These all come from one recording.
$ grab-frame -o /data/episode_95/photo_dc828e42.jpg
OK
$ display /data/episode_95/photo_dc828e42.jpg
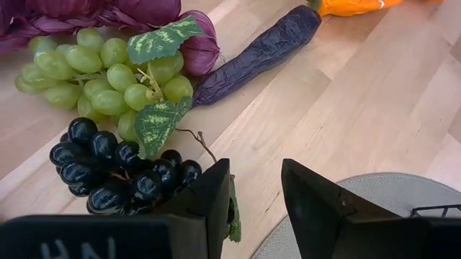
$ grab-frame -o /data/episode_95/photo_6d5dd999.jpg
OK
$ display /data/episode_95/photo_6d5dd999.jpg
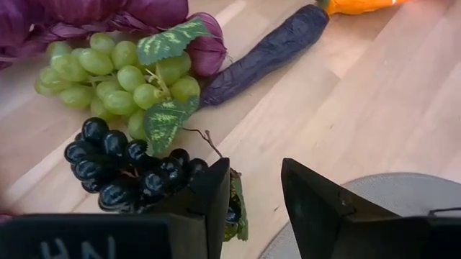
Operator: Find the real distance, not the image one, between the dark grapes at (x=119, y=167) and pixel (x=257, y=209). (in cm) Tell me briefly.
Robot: The distance is about 12.9 cm.
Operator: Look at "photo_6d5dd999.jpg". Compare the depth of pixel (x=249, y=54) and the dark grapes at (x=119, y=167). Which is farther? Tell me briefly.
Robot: The more distant is pixel (x=249, y=54).
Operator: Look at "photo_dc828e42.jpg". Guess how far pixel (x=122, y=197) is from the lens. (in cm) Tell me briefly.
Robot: 15.5 cm, roughly.
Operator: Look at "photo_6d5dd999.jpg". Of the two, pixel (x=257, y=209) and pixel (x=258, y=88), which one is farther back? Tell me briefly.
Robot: Looks like pixel (x=258, y=88).
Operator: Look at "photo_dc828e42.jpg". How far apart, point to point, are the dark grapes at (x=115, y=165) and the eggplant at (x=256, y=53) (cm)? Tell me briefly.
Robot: It comes to 16.1 cm.
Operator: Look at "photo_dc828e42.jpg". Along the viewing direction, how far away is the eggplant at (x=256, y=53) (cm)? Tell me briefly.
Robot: It's about 23.0 cm away.
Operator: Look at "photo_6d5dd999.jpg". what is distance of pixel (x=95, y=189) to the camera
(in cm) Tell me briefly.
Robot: Maybe 16.6 cm.
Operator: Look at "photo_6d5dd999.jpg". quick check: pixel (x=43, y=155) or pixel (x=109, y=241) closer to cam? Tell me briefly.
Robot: Pixel (x=109, y=241) is closest.
